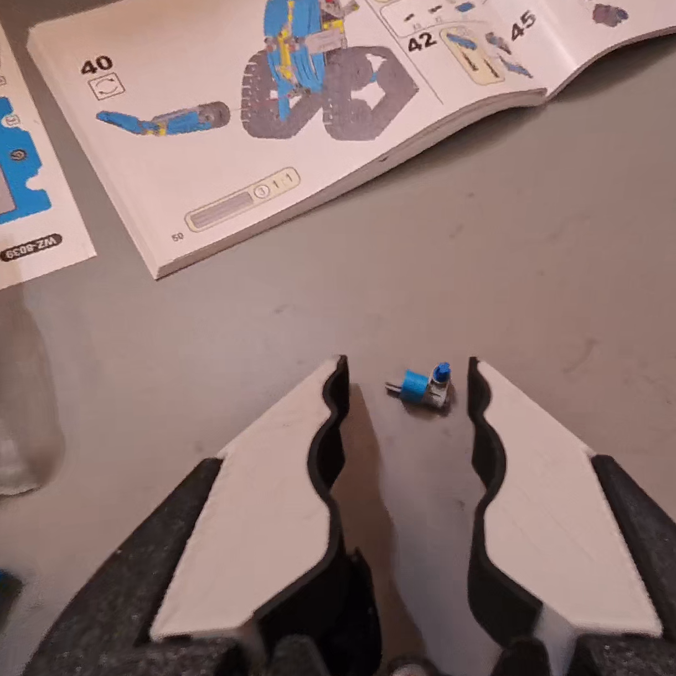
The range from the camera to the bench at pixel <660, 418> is 148 mm.
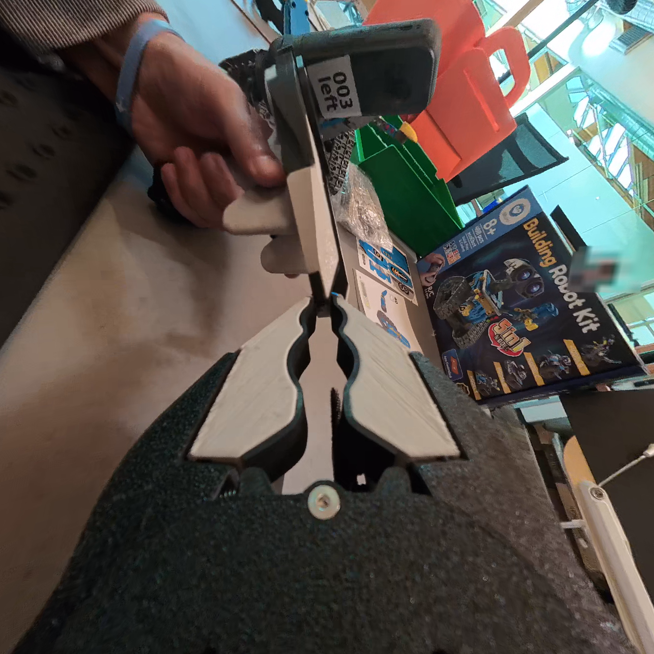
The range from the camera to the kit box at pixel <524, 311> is 406 mm.
